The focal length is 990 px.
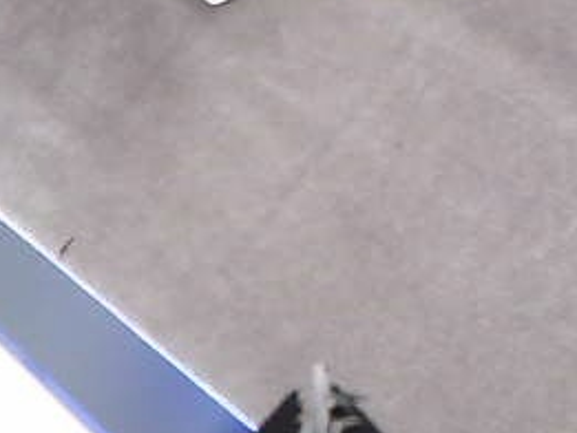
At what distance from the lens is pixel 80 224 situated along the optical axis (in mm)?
431

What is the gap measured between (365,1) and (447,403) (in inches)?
6.92

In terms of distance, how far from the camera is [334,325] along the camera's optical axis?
37.3 cm

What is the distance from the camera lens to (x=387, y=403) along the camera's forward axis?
35.5 centimetres

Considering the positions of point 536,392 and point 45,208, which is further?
point 45,208

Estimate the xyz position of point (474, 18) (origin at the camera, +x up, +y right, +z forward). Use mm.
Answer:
(80, 75, 400)

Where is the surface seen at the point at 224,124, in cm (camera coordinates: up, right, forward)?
(3.9, -2.7, 42.5)

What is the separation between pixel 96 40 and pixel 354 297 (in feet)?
0.610

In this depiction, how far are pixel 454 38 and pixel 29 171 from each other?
19.7 centimetres

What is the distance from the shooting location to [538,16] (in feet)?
1.279

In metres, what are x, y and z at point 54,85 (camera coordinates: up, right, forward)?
(0.061, -0.109, 0.467)

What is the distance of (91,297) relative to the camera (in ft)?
1.364

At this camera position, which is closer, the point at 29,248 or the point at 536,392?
the point at 536,392

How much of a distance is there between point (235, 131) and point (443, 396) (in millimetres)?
146

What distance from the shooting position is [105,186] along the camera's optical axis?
434 millimetres

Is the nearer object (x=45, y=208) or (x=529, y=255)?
(x=529, y=255)

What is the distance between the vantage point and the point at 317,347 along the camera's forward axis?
37.2 cm

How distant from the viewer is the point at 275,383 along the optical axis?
14.68 inches

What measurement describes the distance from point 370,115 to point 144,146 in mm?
102

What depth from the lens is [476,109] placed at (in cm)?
38.5

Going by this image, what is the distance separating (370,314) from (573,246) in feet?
0.255
